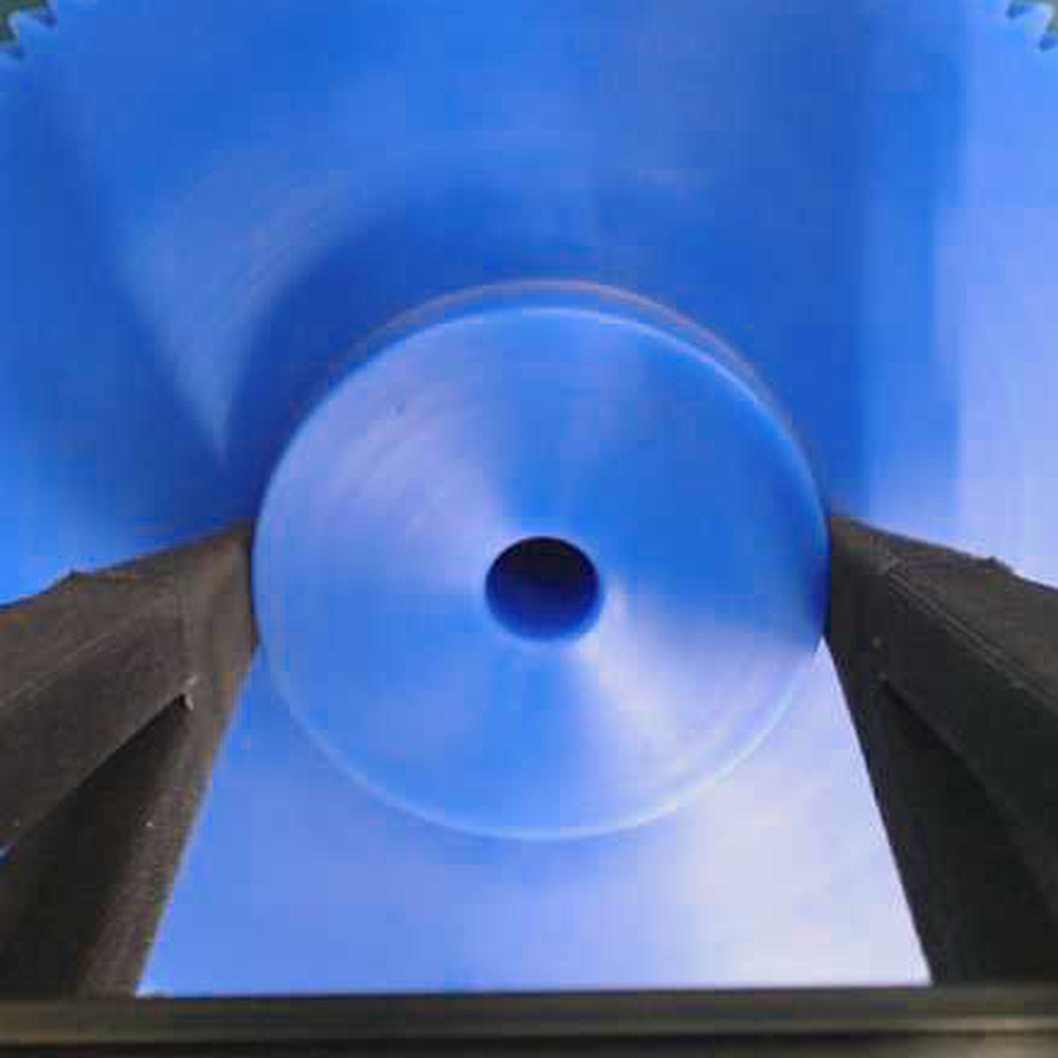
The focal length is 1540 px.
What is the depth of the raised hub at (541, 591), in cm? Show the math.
Physical span ≈ 6.2 cm
Endpoints: (541, 286), (541, 839)
Apparent span = 839 - 286 = 553 px
Depth = focal length · physical span / apparent span = 1540 · 6.2 / 553 = 17.3 cm
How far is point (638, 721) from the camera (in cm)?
16.8
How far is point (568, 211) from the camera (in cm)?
16.1
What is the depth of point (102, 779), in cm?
13.8
